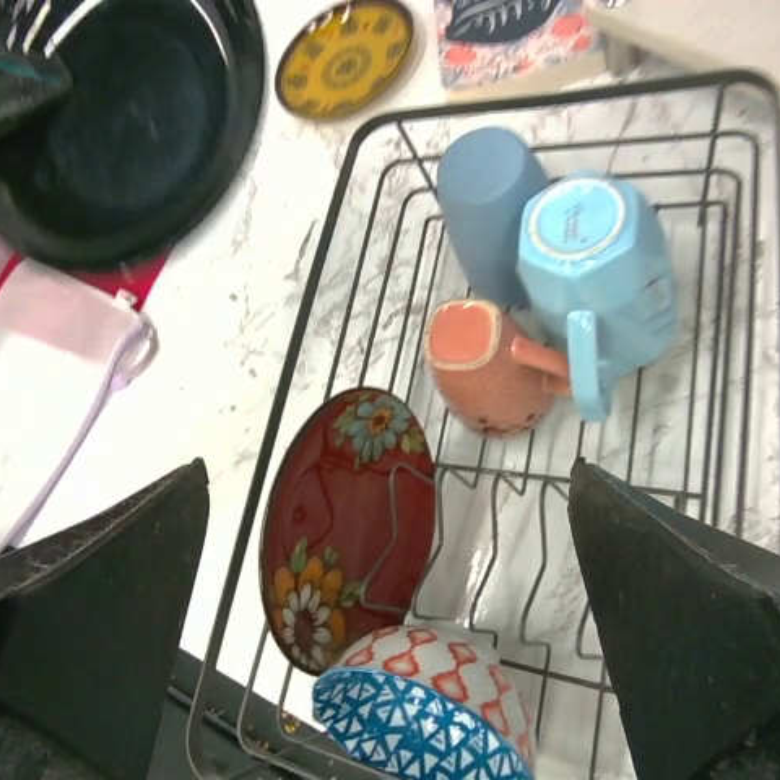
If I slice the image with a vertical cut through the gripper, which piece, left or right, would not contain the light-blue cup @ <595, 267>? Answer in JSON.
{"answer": "left"}
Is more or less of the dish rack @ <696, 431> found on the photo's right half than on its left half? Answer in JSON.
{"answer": "more"}
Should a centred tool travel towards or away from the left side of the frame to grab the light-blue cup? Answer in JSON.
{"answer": "away from"}
